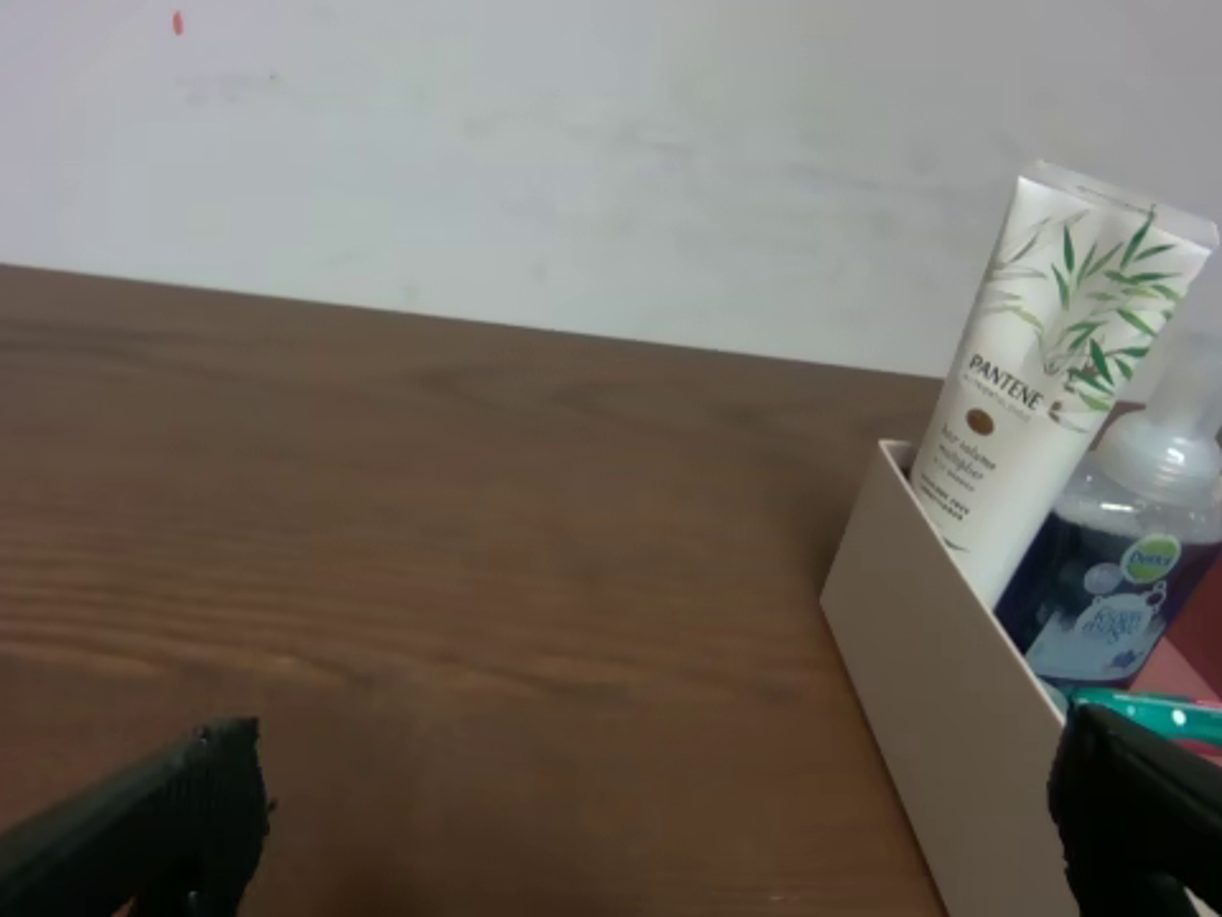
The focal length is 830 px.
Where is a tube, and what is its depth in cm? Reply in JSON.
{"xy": [1103, 253], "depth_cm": 26.1}
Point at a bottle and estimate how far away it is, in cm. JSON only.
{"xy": [1131, 538], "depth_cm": 31.7}
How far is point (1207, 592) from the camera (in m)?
0.39
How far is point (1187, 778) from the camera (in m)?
0.07
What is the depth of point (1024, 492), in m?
0.29
